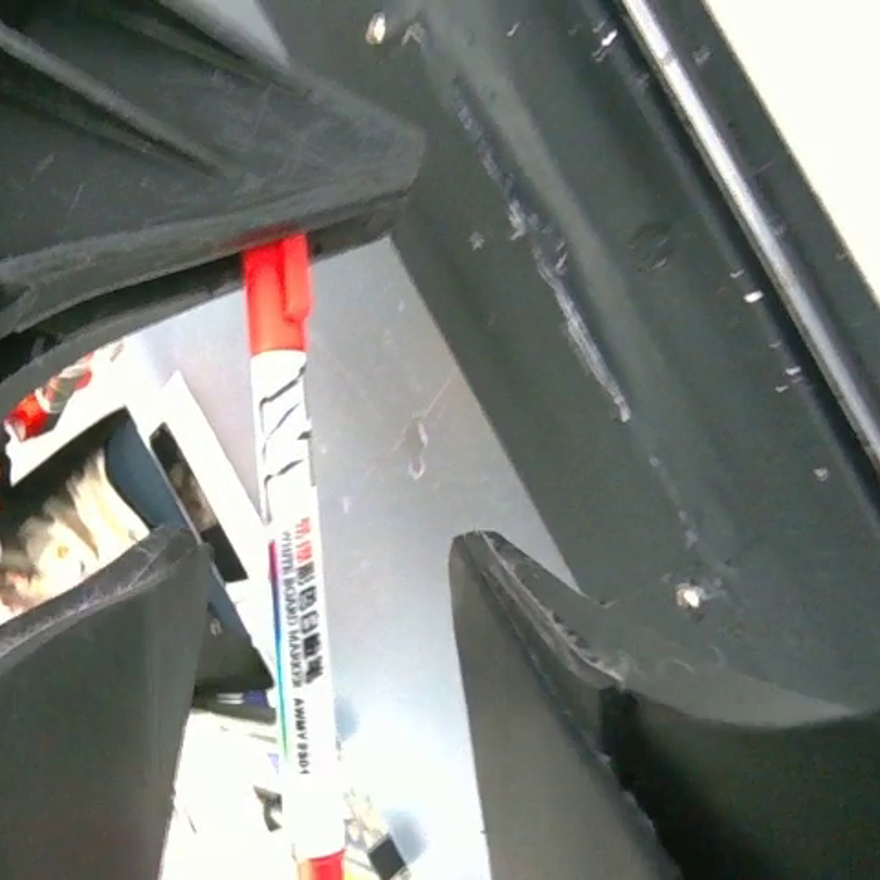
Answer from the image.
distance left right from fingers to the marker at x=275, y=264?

left: 1.0 cm

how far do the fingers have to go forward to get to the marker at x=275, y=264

4.1 cm

